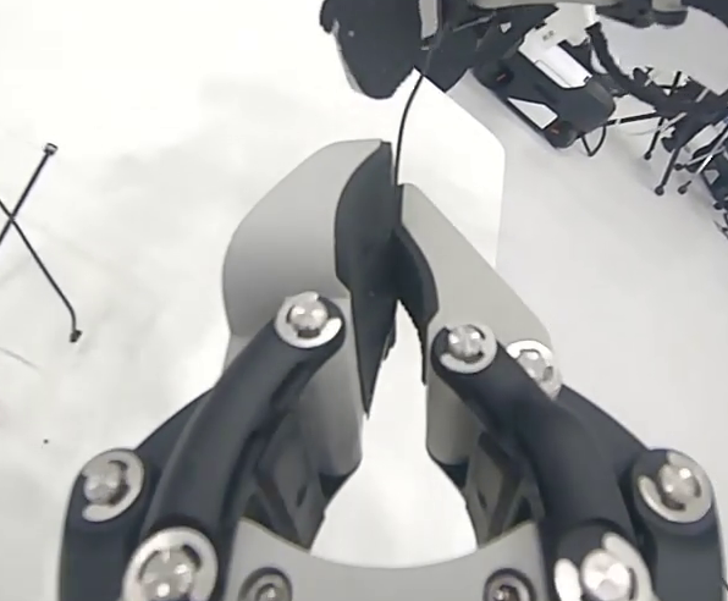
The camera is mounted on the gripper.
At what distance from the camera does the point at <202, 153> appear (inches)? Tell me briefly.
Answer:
Depth: 15 in.
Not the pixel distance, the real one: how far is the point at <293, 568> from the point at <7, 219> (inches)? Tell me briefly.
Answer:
roughly 11 in
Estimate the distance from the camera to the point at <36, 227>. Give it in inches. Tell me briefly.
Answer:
Approximately 11 in.
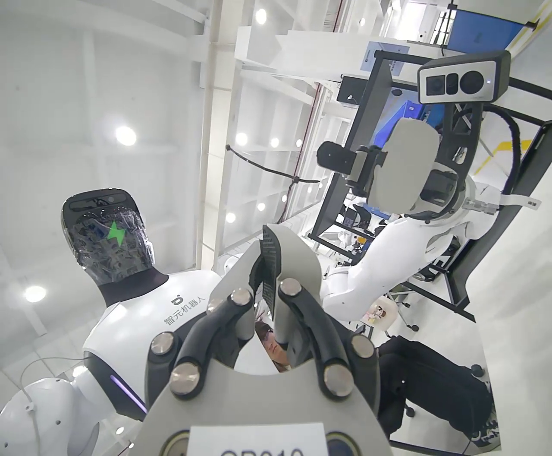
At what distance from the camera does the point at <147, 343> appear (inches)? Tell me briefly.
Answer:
Depth: 13 in.
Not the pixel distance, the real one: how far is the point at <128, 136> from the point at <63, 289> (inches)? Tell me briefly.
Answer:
roughly 79 in
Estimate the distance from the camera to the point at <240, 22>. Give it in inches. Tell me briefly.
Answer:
Approximately 84 in.
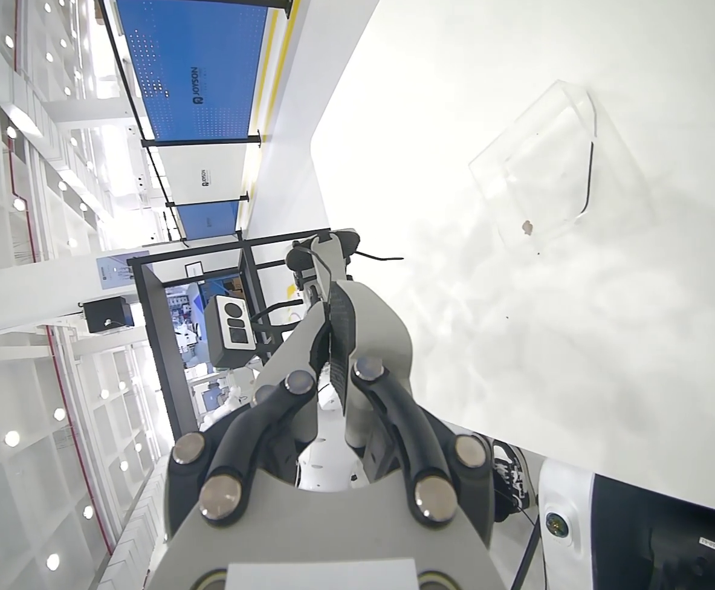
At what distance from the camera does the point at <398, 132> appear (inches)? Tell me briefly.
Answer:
Depth: 16 in.
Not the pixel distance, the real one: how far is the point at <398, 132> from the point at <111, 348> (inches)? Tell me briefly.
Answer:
roughly 200 in
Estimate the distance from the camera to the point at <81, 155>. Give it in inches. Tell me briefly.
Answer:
Approximately 148 in.
